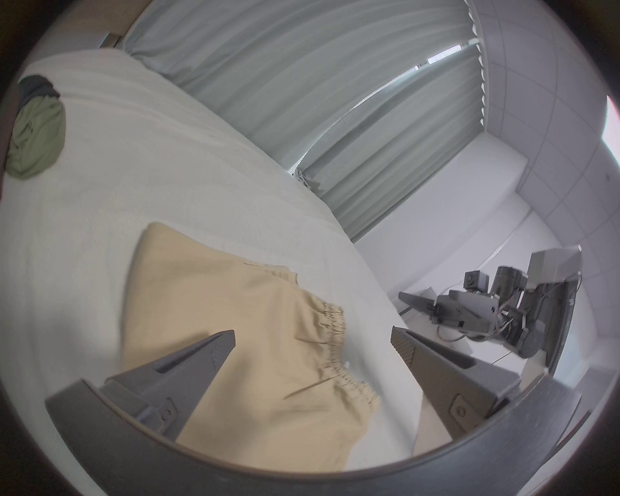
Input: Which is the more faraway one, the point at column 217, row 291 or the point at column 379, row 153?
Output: The point at column 379, row 153.
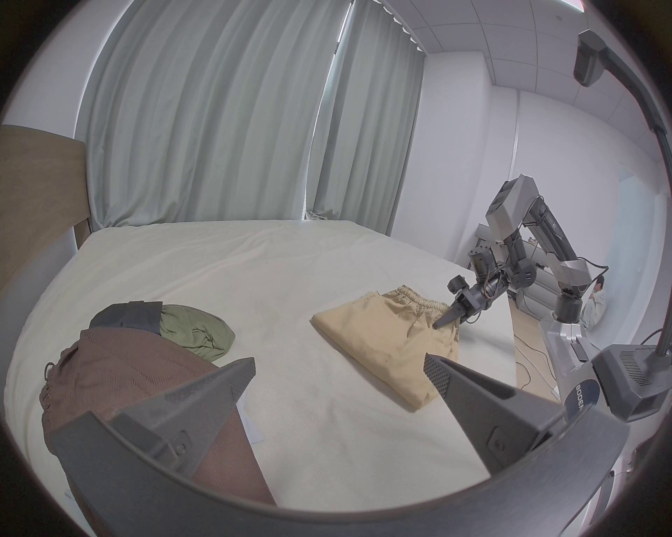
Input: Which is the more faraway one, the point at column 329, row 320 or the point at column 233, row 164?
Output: The point at column 233, row 164.
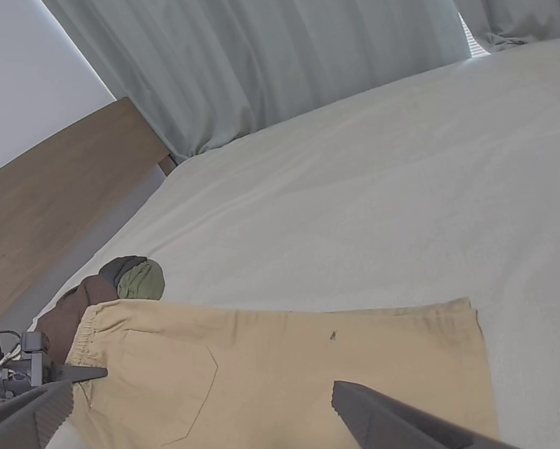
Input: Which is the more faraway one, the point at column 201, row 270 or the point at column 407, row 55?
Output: The point at column 407, row 55.
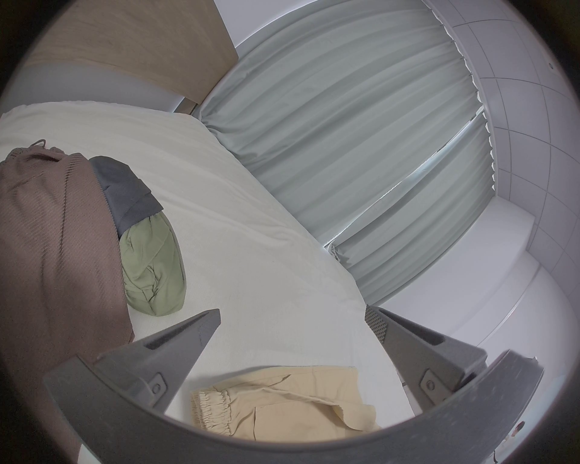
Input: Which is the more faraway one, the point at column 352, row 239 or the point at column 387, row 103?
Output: The point at column 352, row 239.
